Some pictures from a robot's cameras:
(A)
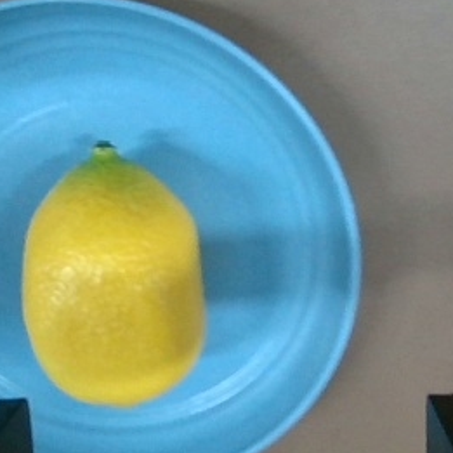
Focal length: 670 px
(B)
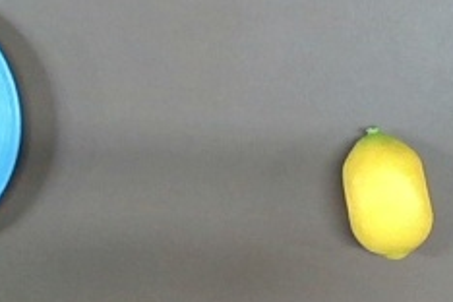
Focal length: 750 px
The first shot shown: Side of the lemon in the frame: left.
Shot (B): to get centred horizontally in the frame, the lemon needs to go left.
